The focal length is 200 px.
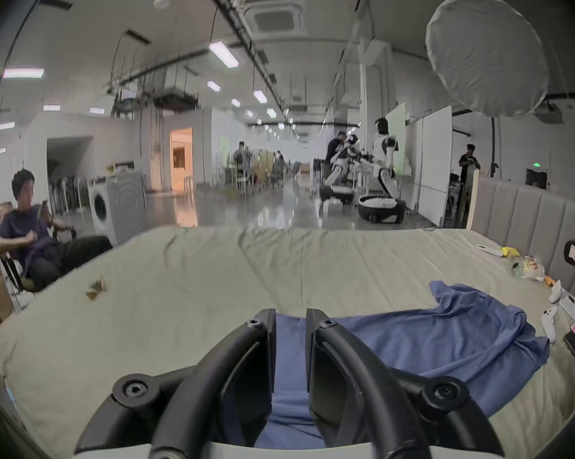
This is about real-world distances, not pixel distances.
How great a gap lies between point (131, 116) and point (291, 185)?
662.9 cm

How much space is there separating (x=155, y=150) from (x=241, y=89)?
3918 millimetres

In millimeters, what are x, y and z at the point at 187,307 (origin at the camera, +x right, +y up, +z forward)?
(-242, -190, 426)

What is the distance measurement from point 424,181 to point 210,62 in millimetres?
6957

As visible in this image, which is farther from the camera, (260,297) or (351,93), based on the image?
(351,93)

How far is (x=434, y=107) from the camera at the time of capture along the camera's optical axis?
480.4cm

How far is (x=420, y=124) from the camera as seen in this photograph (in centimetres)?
276.1

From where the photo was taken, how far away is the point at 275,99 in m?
6.570

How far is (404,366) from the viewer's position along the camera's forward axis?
26.0cm

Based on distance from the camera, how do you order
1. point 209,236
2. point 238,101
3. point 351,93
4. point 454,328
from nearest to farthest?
point 454,328, point 209,236, point 351,93, point 238,101

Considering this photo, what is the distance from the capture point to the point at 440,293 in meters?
0.405

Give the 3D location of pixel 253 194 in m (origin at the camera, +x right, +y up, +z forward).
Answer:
(-0.930, 0.945, 5.295)

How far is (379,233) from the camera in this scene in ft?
3.068

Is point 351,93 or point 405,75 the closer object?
point 405,75

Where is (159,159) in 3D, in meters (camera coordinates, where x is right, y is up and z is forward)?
(-4.809, 2.602, 6.237)

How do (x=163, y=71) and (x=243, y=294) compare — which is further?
(x=163, y=71)

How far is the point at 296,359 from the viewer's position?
0.982 feet

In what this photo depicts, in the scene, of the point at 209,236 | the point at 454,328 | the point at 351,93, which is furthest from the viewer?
the point at 351,93

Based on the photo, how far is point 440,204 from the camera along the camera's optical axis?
234.6 cm

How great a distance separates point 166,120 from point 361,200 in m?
7.452

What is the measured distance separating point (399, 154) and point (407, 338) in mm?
3929

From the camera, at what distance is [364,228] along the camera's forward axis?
2.549 m

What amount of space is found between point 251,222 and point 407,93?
6.490 metres
